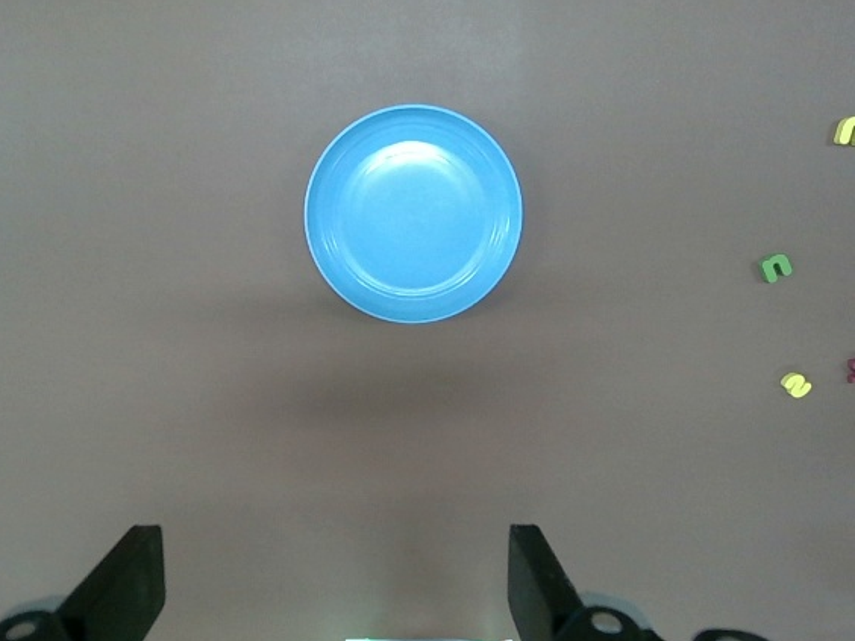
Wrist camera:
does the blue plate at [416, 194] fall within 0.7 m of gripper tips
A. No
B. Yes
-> B. Yes
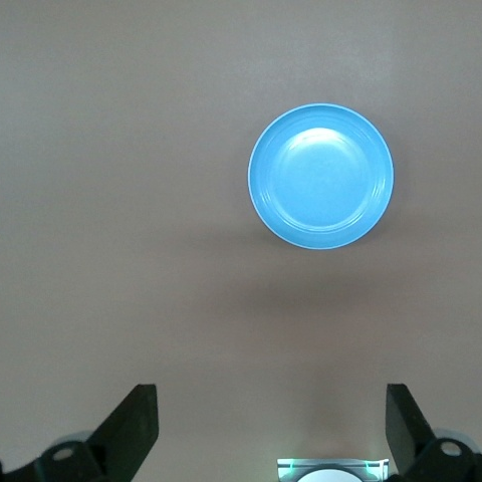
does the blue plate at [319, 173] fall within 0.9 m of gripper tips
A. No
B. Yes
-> B. Yes
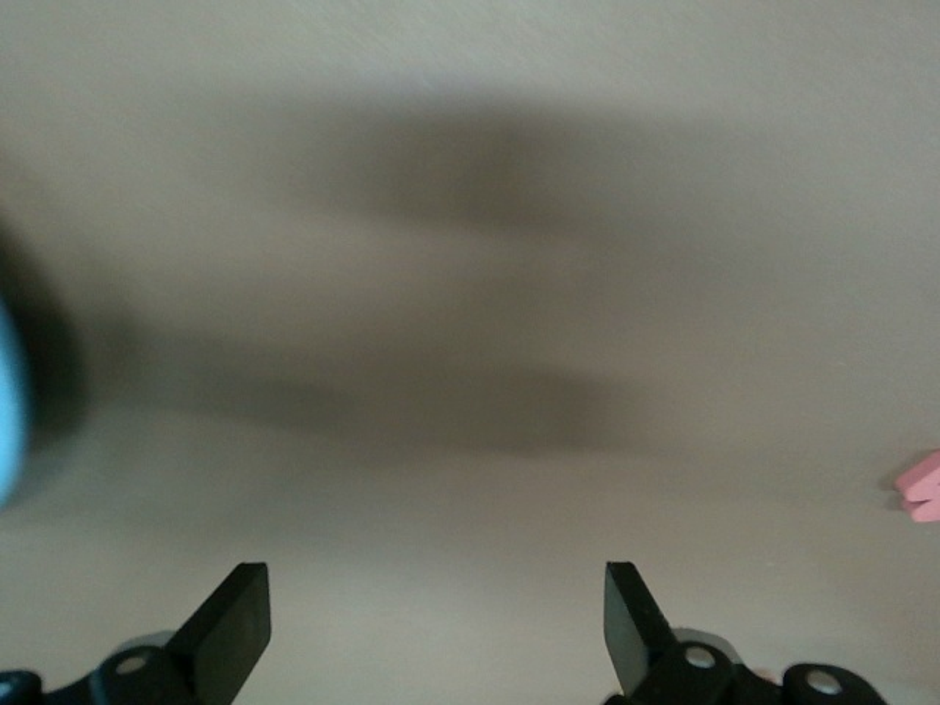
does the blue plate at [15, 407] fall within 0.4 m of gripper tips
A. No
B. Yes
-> B. Yes
